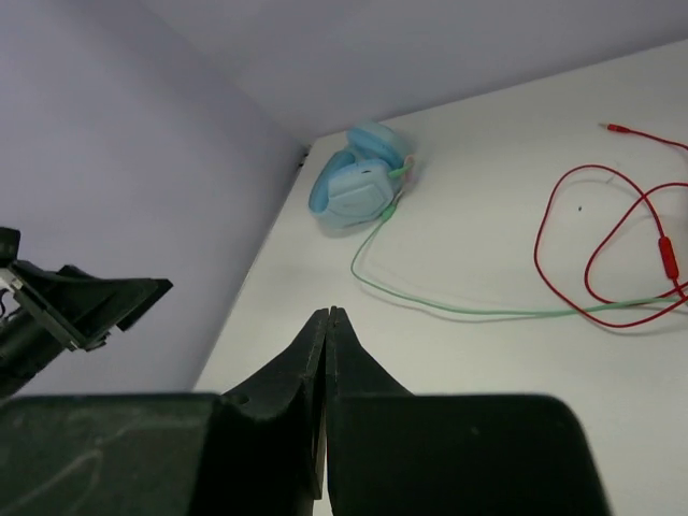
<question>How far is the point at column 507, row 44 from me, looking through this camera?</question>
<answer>about 585 millimetres</answer>
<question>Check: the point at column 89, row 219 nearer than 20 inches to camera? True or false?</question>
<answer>false</answer>
